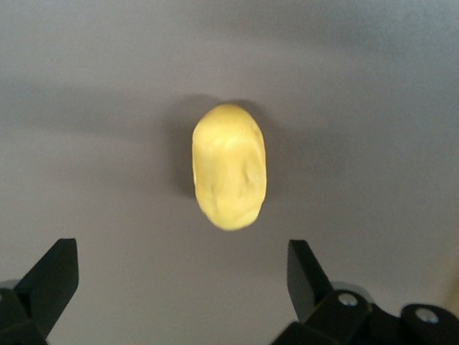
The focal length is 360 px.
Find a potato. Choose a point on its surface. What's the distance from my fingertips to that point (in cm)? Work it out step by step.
Where the fingertips would meet: at (183, 262), depth: about 16.4 cm
Potato: at (228, 141), depth: about 20.8 cm
Ahead = object depth - fingertip depth = 20.8 - 16.4 = 4.4 cm
Right of the fingertips: about 2.3 cm
Down from the fingertips: about -5.4 cm
Distance = sqrt(ahead^2 + right^2 + down^2) = sqrt(4.4^2 + 2.3^2 + (-5.4)^2) = 7.3 cm
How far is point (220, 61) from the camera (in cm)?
24.6
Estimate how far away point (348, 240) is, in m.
0.303
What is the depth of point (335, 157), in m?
0.273
